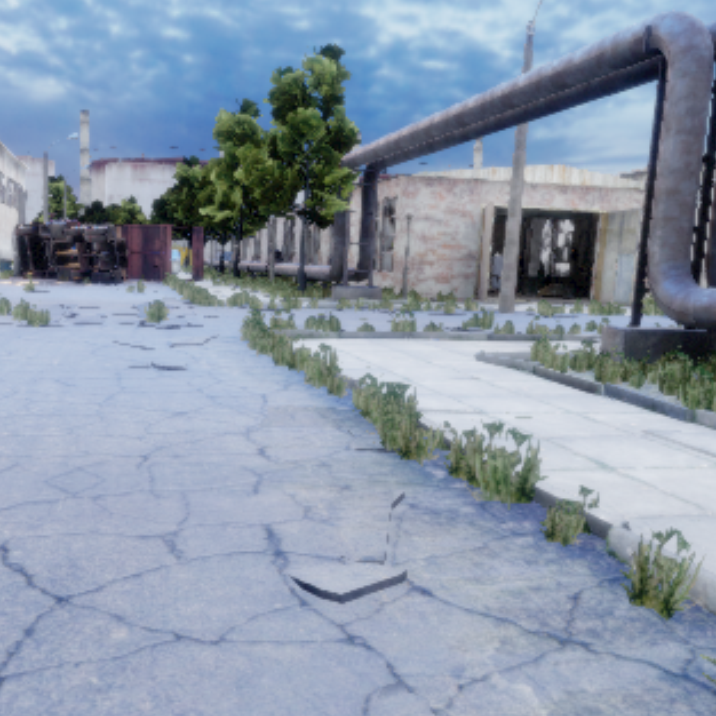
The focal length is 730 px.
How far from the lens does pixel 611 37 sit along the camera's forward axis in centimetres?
1276

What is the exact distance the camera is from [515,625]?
10.4 feet

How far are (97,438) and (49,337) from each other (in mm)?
7383

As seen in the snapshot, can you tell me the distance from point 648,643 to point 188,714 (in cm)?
189

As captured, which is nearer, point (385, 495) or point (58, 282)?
point (385, 495)

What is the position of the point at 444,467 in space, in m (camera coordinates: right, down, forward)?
(0.61, 0.82, 5.55)

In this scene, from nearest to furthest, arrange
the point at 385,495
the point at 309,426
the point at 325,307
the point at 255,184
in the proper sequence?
the point at 385,495, the point at 309,426, the point at 325,307, the point at 255,184

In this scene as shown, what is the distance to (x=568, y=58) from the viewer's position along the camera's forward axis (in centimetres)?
1387

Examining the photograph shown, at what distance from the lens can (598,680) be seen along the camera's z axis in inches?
110

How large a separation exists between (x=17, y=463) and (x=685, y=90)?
10503mm

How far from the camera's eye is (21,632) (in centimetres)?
270

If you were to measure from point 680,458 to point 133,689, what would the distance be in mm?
5167

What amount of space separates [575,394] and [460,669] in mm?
6881

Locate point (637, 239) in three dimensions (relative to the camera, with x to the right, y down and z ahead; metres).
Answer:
(10.72, -4.64, 30.76)

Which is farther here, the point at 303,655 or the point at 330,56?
the point at 330,56

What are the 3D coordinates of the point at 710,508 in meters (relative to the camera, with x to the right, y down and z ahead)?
(2.21, 0.98, 5.02)

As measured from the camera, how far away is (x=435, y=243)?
30980mm

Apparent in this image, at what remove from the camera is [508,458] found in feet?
15.5

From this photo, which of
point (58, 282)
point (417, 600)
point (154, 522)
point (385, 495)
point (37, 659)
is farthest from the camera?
point (58, 282)

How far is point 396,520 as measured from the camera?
4.33 m

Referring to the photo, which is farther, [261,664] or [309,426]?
[309,426]

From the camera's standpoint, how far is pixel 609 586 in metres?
3.65

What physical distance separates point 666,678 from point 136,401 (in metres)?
5.61
